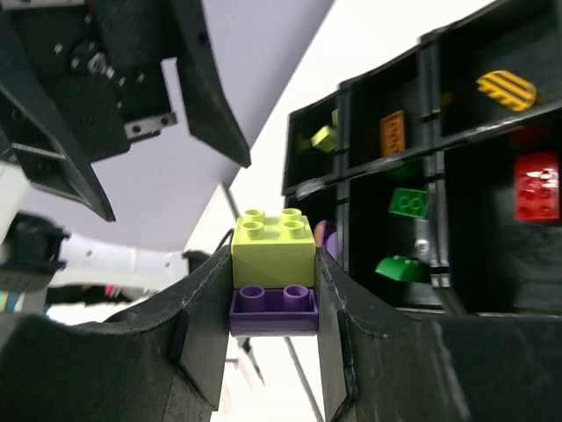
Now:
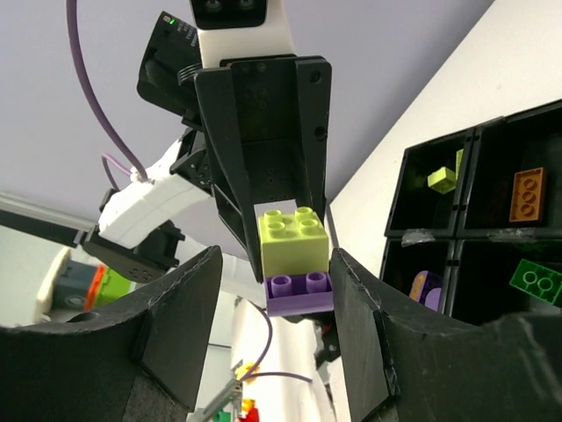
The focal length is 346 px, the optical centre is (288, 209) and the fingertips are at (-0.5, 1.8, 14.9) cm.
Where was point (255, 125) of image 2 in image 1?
[129, 47]
